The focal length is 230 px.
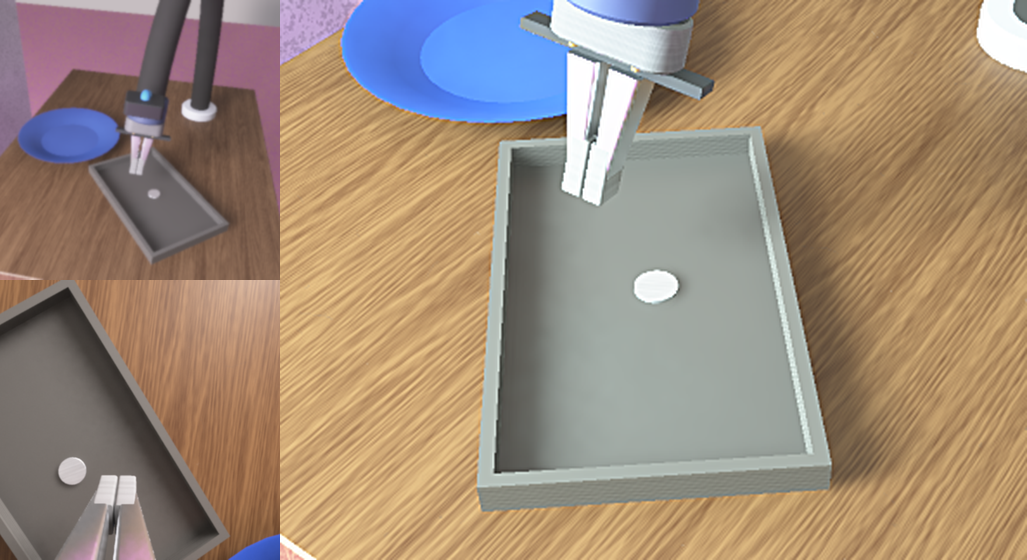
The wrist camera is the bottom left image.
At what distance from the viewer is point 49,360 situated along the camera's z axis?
19.3 cm

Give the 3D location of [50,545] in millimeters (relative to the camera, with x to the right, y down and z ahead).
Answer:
(-77, 107, 195)

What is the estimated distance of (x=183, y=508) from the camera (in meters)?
0.21

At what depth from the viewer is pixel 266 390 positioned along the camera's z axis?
22.5 centimetres

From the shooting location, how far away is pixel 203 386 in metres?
0.22

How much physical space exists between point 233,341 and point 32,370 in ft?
0.59

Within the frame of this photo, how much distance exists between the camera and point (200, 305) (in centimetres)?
21.4

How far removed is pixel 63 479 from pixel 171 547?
114mm

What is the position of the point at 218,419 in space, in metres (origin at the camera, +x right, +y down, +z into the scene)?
(0.072, 0.000, 0.218)

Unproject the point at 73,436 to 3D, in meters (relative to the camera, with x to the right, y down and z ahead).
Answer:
(-0.057, 0.014, 0.197)

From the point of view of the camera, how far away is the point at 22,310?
0.18 metres

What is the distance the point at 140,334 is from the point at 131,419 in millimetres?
76

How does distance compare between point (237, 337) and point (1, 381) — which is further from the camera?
point (237, 337)

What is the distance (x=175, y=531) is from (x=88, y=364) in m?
0.17

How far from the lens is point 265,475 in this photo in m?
0.23

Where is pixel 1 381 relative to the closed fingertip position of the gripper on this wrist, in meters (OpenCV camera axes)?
(-0.100, -0.077, 0.037)

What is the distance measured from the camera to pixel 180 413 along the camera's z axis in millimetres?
213

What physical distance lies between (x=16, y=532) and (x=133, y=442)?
0.12 meters

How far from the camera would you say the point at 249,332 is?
0.22 metres

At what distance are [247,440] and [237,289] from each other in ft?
0.46

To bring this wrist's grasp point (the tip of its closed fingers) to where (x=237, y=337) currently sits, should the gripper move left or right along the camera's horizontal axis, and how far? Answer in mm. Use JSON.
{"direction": "right", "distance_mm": 105}
